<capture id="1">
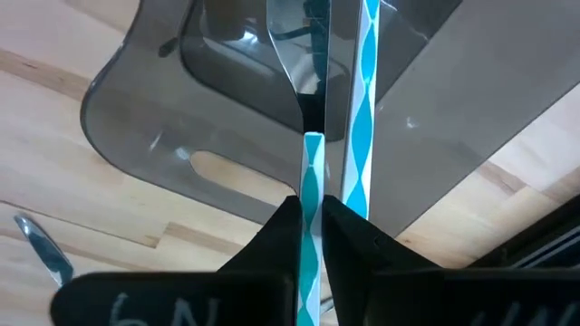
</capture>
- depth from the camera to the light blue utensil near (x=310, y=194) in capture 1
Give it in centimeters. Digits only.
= 9.8
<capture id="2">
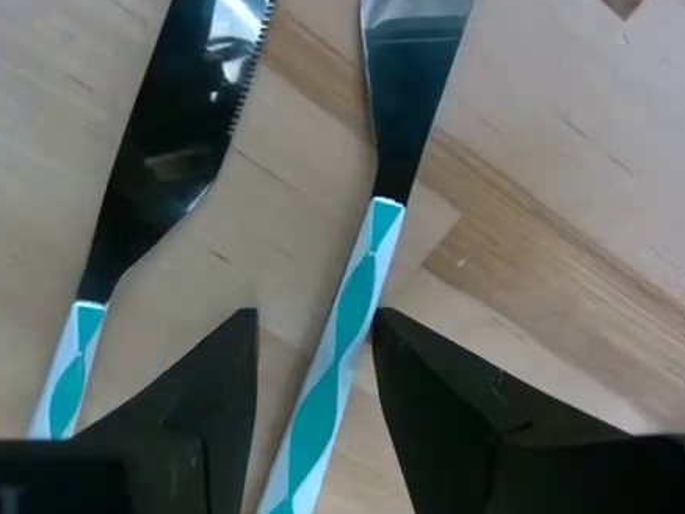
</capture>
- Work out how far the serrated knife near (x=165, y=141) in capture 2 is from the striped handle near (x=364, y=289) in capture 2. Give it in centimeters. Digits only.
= 4.9
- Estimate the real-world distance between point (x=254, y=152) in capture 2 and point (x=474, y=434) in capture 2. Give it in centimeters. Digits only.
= 6.2
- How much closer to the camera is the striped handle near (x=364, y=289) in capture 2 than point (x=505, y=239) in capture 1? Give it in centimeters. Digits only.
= 17.1
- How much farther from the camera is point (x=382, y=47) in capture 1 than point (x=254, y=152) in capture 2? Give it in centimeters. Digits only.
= 6.9
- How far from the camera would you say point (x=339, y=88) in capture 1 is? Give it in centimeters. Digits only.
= 18.2
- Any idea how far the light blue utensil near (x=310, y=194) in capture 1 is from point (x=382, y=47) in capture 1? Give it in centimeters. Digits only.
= 11.2
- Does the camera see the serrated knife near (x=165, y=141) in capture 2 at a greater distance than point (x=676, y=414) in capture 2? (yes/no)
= no
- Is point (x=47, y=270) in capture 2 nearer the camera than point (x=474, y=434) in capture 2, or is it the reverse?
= point (x=474, y=434) in capture 2
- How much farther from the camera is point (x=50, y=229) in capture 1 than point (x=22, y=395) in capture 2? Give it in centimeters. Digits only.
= 14.2
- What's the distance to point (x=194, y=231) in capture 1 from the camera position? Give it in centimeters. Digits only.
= 25.7
